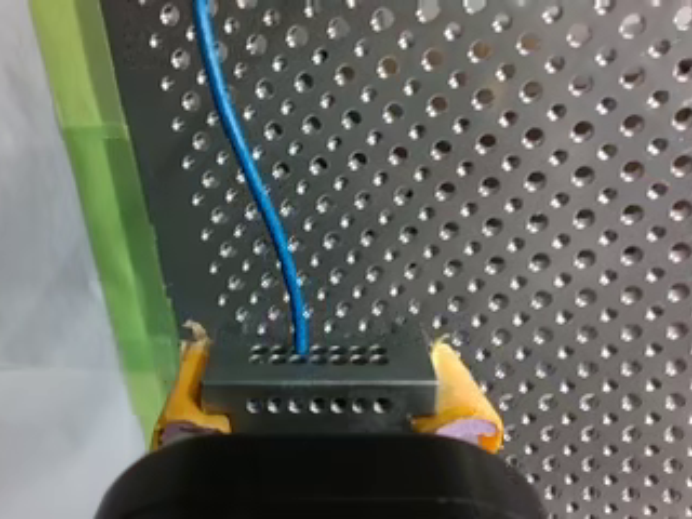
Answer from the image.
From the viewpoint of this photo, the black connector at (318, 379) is 110 mm away.
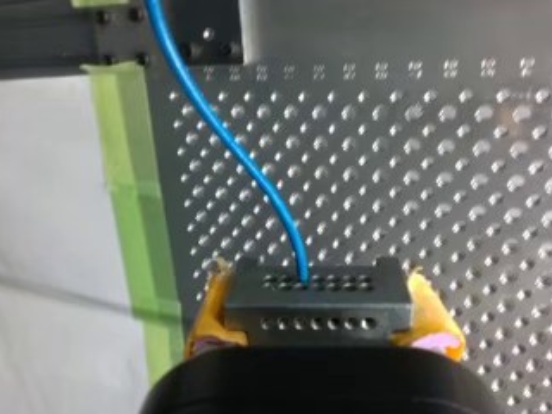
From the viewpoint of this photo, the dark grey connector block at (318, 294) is 113 mm away.
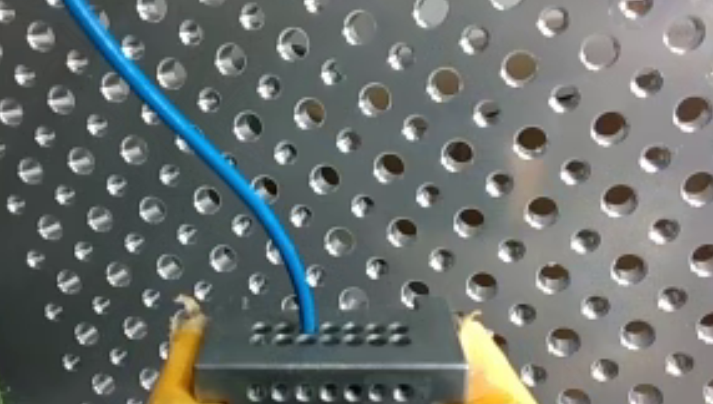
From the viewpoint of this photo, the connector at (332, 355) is 112 mm away.
